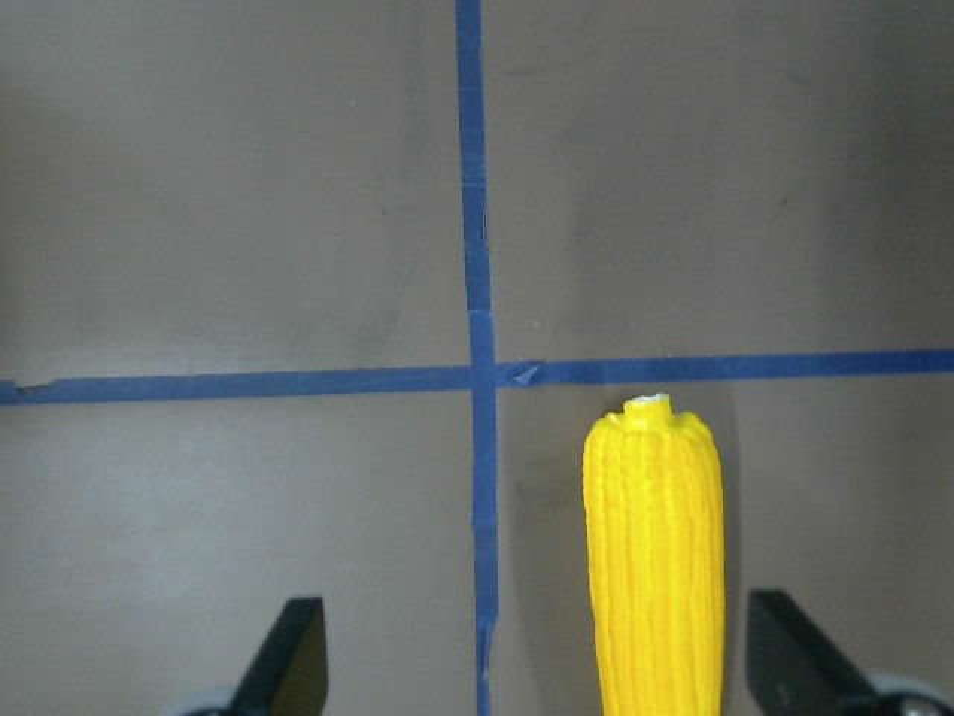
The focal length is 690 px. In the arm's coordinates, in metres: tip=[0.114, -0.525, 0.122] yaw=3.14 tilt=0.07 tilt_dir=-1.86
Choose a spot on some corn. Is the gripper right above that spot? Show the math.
Corn: at (650, 458)
Going straight down, the gripper lands at: (506, 490)
Gap right in the image ≈ 0.050 m
Gap up in the image ≈ 0.019 m
Image right, in the arm's axes = (cos(yaw), sin(yaw)) = (cos(3.14), sin(3.14)) = (-1.000, 0.002)
Image up, in the arm's axes = (-sin(yaw), cos(yaw)) = (-0.002, -1.000)
Move = gap right · image right + gap up · image up = 0.050 · (-1.000, 0.002) + 0.019 · (-0.002, -1.000) = (-0.050, -0.019) m
Goal = tip + move = (0.114, -0.525) + (-0.050, -0.019) = (0.064, -0.544) m
Distance to move = √((-0.050)² + (-0.019)²) = 0.053 m
Lined up (within 0.02 m)? 0.053 ≥ 0.02, so no
